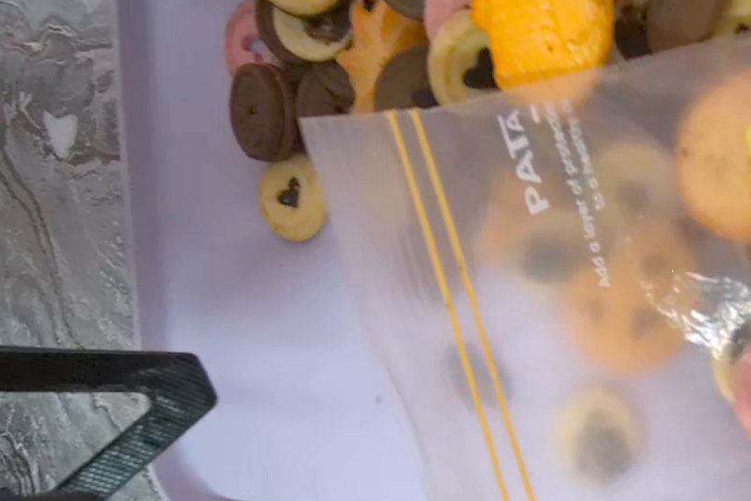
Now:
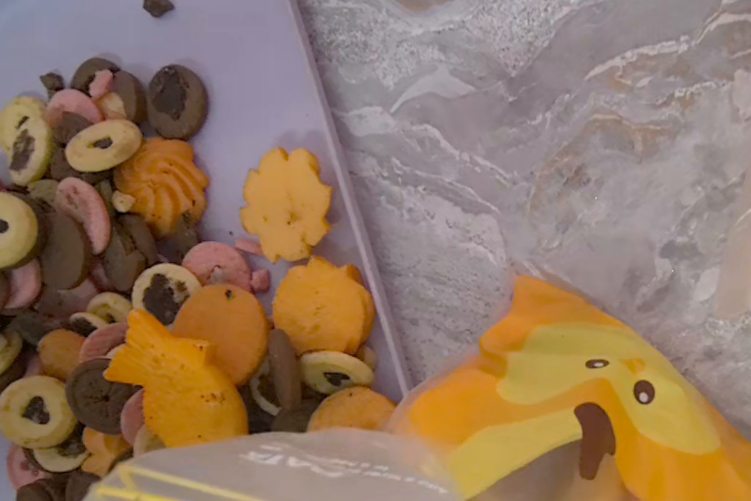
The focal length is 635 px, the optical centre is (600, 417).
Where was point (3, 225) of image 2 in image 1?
out of view
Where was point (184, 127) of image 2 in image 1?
out of view
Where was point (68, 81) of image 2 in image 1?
out of view
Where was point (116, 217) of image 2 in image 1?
out of view
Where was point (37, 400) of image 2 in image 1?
out of view
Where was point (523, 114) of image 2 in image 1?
out of view
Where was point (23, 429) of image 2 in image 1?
out of view
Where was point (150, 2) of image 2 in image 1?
out of view
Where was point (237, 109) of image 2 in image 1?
out of view
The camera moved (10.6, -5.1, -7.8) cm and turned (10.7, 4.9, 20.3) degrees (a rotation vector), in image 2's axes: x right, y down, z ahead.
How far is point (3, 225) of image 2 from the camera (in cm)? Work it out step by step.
Match in image 1: out of view, so can't triangulate
Depth ≈ 26.7 cm
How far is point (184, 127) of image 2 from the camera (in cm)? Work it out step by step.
Match in image 1: out of view, so can't triangulate
Depth ≈ 28.6 cm
